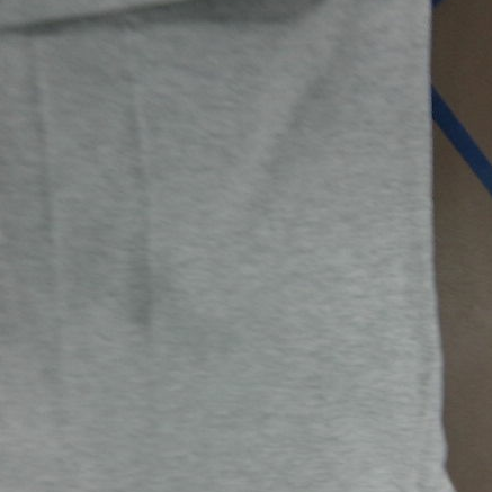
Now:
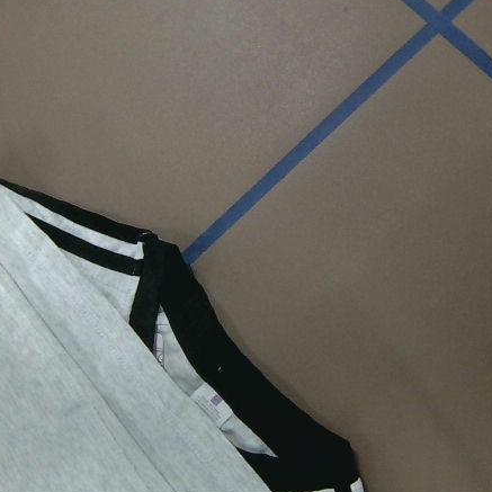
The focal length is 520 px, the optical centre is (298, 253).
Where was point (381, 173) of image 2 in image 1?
out of view
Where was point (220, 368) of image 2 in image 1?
out of view
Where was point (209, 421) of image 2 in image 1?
out of view
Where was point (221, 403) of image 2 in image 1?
out of view
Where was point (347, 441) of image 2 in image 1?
out of view
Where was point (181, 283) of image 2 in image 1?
out of view
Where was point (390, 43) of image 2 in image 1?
out of view
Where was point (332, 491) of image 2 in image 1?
out of view
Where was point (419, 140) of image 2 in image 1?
out of view
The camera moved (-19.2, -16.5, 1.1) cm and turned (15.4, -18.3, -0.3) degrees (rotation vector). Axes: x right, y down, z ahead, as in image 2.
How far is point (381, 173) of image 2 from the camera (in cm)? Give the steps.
In image 1: out of view, so can't triangulate
Estimated depth ≈ 32.1 cm
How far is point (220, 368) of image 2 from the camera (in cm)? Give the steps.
In image 1: out of view, so can't triangulate
Estimated depth ≈ 31.7 cm
